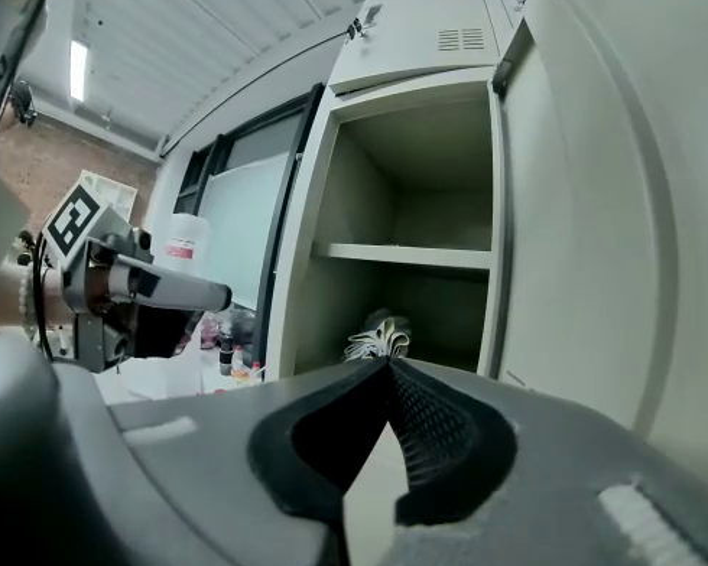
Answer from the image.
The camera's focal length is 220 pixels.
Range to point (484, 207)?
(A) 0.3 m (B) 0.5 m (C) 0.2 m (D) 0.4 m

B

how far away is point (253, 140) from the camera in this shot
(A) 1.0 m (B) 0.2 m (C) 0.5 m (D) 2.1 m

D

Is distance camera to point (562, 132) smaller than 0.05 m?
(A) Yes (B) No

B

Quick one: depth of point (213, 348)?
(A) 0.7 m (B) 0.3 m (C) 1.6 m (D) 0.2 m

C

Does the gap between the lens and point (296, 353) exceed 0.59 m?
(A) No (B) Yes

A

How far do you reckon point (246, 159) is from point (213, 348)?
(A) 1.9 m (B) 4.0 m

A

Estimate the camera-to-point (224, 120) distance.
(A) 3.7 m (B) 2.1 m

B

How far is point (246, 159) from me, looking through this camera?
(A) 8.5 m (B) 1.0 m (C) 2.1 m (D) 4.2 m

C

